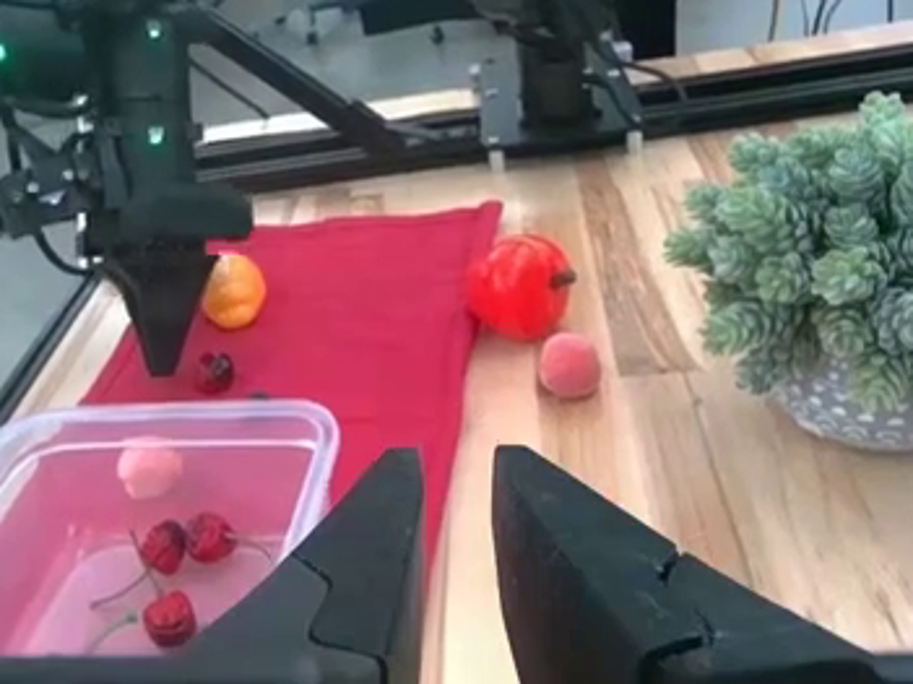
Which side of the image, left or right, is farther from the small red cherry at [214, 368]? right
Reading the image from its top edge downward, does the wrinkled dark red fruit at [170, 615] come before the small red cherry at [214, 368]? no
